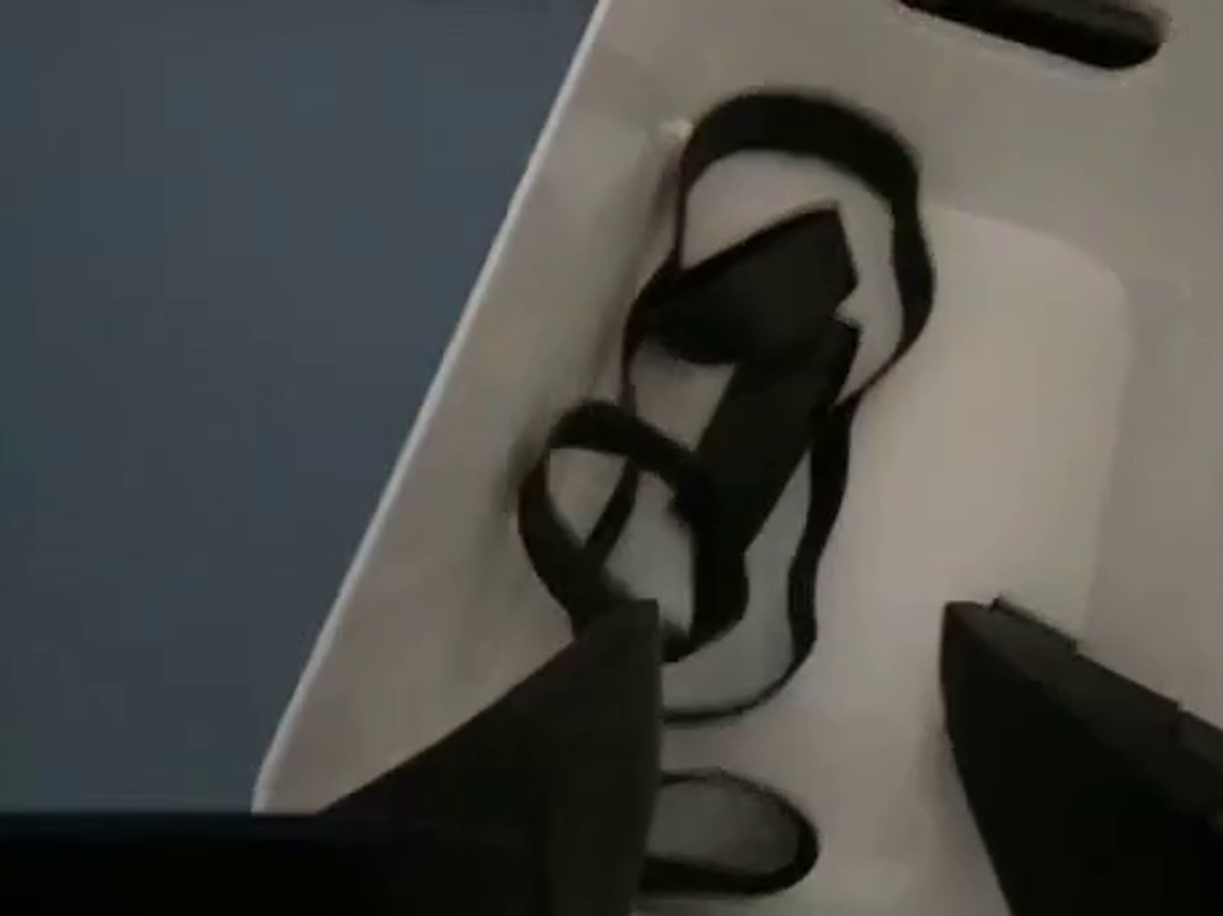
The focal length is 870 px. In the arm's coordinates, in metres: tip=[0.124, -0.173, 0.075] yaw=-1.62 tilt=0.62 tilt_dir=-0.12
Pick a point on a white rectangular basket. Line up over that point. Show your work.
White rectangular basket: at (1205, 185)
Going straight down, the gripper lands at: (755, 667)
Offset right in the image ≈ 0.095 m
Offset up in the image ≈ 0.100 m
Image right, in the arm's axes = (cos(yaw), sin(yaw)) = (cos(-1.62), sin(-1.62)) = (-0.049, -0.999)
Image up, in the arm's axes = (-sin(yaw), cos(yaw)) = (0.999, -0.049)
Move = offset right · image right + offset up · image up = 0.095 · (-0.049, -0.999) + 0.100 · (0.999, -0.049) = (0.095, -0.100) m
Target = tip + move = (0.124, -0.173) + (0.095, -0.100) = (0.219, -0.273) m
Length of the move = √(0.095² + (-0.100)²) = 0.138 m
Lined up already (within 0.02 m)? 0.138 ≥ 0.02, so no
